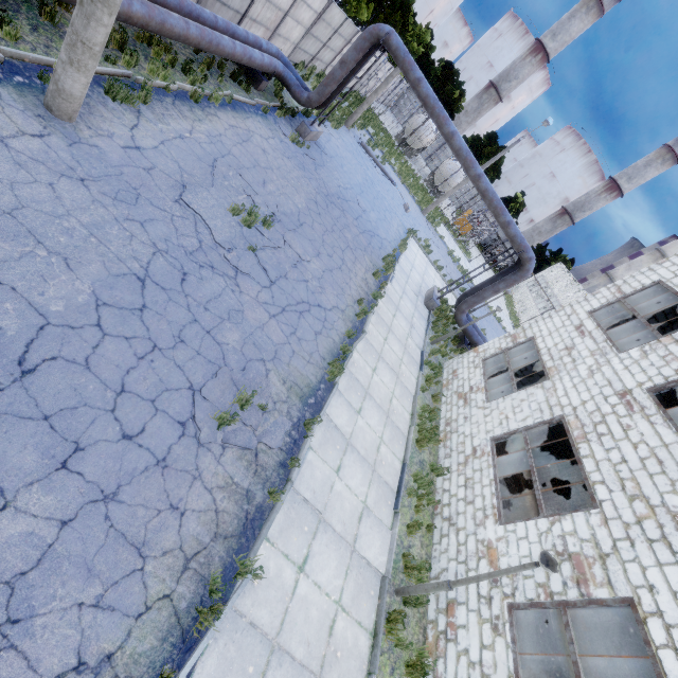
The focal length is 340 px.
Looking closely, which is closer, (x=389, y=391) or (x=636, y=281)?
(x=389, y=391)

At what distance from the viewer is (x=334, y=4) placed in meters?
18.6

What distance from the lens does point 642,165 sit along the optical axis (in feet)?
258

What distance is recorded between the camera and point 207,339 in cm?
653

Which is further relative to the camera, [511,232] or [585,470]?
[511,232]

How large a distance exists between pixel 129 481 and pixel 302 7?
2259 centimetres

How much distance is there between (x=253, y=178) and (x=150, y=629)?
35.4ft

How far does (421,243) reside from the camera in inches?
944

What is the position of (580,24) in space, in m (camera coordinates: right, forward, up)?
(50.52, 71.06, 65.84)

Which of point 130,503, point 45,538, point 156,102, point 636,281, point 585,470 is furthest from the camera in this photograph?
point 636,281

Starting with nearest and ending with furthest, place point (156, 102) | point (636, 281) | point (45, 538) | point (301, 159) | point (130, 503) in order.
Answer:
point (45, 538), point (130, 503), point (156, 102), point (636, 281), point (301, 159)

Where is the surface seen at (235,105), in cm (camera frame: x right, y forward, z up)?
(-372, 1221, 841)

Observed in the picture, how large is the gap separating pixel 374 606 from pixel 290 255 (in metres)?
8.72

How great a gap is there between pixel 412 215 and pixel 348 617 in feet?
83.8

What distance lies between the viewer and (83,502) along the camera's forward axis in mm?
4078

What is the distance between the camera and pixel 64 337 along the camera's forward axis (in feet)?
15.6

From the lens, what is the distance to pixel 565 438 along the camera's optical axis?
15.7 meters

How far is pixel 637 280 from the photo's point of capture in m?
11.6

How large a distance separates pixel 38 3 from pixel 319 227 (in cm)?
837

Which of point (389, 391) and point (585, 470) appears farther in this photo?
point (389, 391)

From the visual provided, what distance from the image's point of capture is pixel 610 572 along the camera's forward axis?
236 inches

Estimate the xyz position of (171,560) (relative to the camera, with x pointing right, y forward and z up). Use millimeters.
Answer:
(-2210, 4461, -2921)

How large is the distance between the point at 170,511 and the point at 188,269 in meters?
4.51
